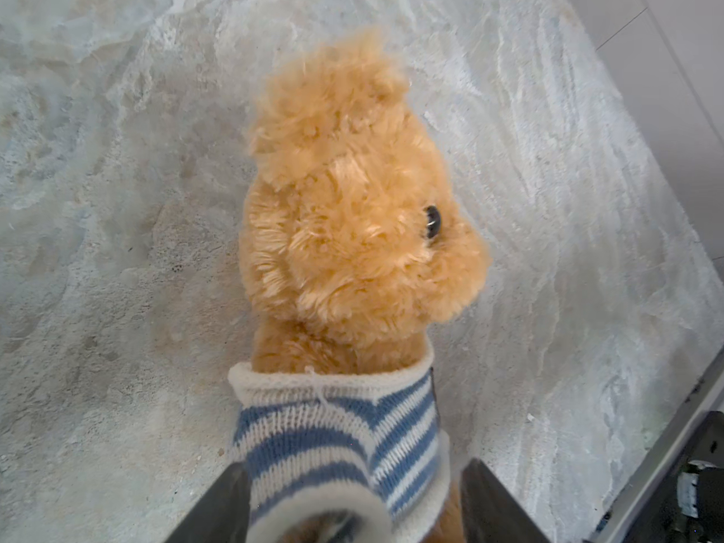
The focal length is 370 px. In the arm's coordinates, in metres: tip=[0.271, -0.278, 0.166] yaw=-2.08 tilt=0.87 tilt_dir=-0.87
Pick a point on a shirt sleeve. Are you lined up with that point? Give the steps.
Shirt sleeve: at (301, 461)
Going straight down, the gripper lands at: (313, 465)
Error right in the picture: about -0.003 m
Error up in the picture: about 0.001 m
Picture right, in the arm's axes = (cos(yaw), sin(yaw)) = (cos(-2.08), sin(-2.08)) = (-0.487, -0.873)
Picture up, in the arm's axes = (-sin(yaw), cos(yaw)) = (0.873, -0.487)
Move = error right * picture right + error up * picture up = -0.003 * (-0.487, -0.873) + 0.001 * (0.873, -0.487) = (0.002, 0.002) m
New position = tip + move = (0.271, -0.278) + (0.002, 0.002) = (0.273, -0.276) m
Length of the move = sqrt(0.002^2 + 0.002^2) = 0.003 m
Lined up (within 0.02 m)? 0.003 < 0.02, so yes
